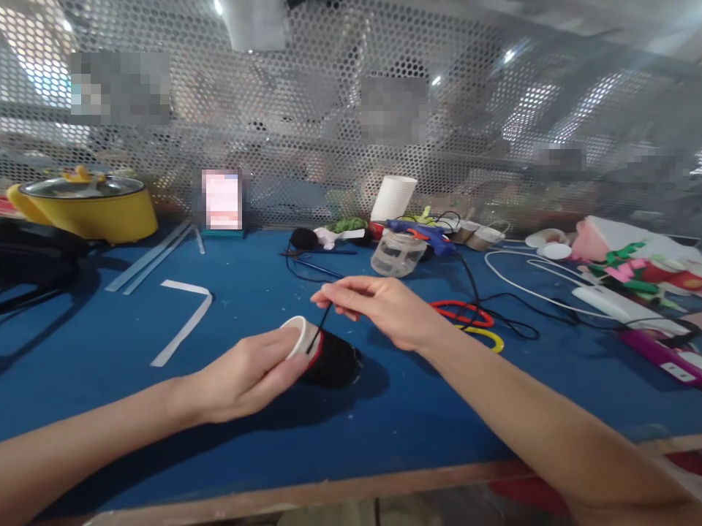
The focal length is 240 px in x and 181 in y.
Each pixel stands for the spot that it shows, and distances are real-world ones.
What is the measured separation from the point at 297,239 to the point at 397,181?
27.1 centimetres

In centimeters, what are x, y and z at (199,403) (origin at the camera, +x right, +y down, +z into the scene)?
(-10.9, 13.5, 15.6)

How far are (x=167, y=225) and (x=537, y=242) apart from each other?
1018 millimetres

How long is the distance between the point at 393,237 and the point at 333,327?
0.225 metres

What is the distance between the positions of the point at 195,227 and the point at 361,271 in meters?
0.412

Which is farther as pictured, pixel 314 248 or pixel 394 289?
pixel 314 248

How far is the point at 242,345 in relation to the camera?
18.2 centimetres

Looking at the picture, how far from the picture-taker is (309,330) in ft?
0.667

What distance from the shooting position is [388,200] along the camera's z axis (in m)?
0.542

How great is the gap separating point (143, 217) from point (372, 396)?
1.819 feet

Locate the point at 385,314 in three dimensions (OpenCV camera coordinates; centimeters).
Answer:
(2.7, 5.7, 19.8)

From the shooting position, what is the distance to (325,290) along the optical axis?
0.211 meters

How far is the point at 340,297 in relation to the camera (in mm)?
208

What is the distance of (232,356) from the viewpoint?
175 millimetres

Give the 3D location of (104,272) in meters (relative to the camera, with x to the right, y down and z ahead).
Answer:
(-0.403, 0.020, 0.337)

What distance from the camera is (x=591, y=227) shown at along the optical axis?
75.5cm

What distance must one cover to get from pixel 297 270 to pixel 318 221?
0.273 meters

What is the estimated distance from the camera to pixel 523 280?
0.583 metres

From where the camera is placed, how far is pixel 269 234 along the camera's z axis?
56.2 centimetres
